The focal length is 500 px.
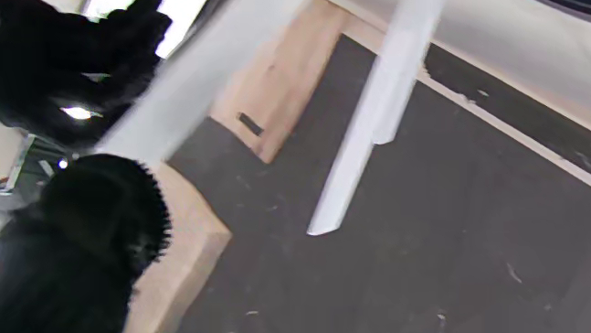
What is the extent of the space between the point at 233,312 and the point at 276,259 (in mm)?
141

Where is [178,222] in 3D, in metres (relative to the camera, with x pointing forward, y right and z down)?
(1.125, -0.239, 0.123)

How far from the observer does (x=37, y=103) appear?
0.36m

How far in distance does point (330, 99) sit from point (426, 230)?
1.035ft

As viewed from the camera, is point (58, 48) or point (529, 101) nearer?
point (58, 48)

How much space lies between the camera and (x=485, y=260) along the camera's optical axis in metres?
0.65

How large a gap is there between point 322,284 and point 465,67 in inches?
16.36

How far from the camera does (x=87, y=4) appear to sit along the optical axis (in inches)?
87.68

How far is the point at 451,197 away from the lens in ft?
2.32

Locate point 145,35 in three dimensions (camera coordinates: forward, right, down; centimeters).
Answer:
(38.7, -9.9, -8.8)

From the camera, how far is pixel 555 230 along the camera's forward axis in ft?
1.94

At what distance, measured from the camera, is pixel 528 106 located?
656mm

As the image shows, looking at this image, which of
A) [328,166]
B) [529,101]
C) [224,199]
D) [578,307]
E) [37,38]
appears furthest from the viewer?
[224,199]

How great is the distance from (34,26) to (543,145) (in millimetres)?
563

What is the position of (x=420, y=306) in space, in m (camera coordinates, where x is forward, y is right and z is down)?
(0.696, 0.183, 0.205)

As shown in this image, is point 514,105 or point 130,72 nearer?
point 130,72

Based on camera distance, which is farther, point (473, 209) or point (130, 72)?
point (473, 209)

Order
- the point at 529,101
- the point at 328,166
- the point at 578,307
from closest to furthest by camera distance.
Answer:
the point at 578,307, the point at 529,101, the point at 328,166

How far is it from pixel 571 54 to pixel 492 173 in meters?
0.26

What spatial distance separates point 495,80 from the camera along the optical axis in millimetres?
700

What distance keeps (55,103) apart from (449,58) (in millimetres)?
567

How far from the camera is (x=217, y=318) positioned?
0.98 meters

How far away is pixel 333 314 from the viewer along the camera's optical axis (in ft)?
2.62
